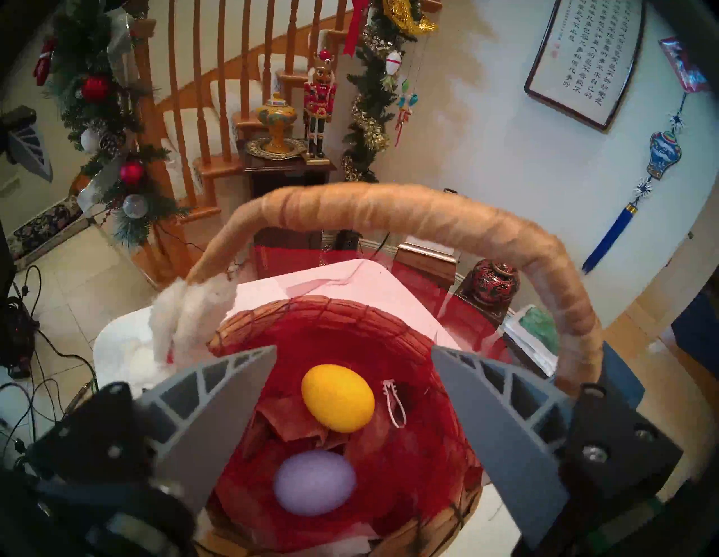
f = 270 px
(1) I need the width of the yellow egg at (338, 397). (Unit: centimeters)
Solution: about 5.4 centimeters
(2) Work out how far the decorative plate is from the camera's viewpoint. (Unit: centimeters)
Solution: about 102.5 centimeters
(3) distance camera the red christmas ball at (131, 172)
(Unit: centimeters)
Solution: about 68.4 centimeters
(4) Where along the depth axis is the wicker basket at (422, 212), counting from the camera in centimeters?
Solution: about 7.2 centimeters
